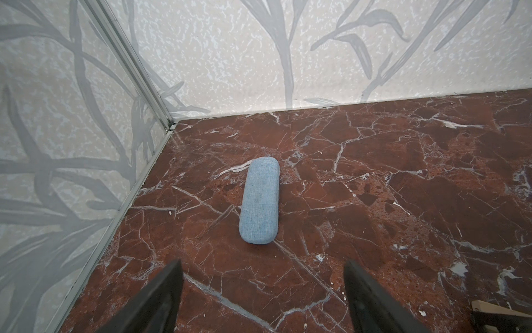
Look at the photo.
Input: What is the maximum extent of the grey-blue fabric case @ x=259, y=211 (m)? Round it.
Output: 0.15
Input: The grey-blue fabric case @ x=259, y=211 — how wide is it in reality (m)? Round it.
Output: 0.06
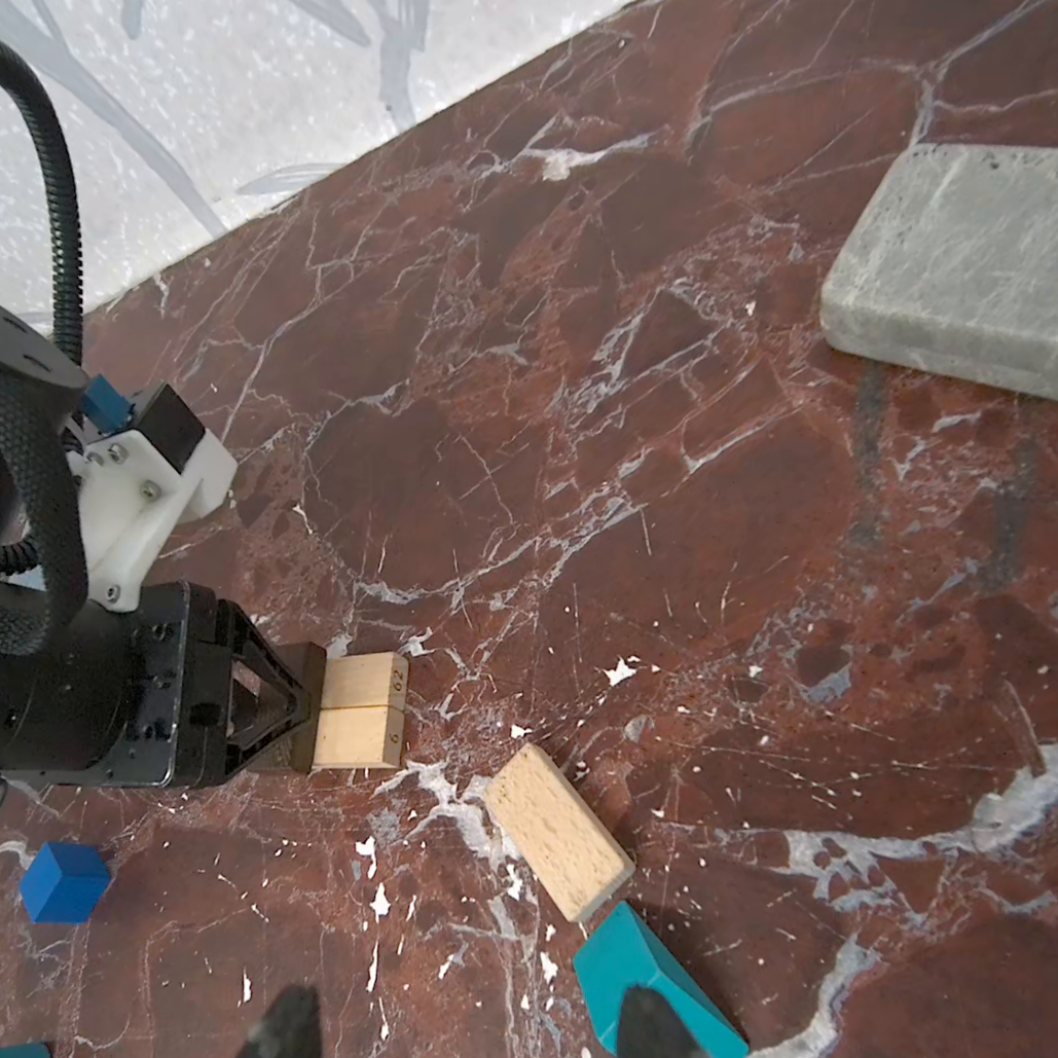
Input: The blue cube @ x=69, y=876 — how wide is it in reality (m)? Round it.
Output: 0.04
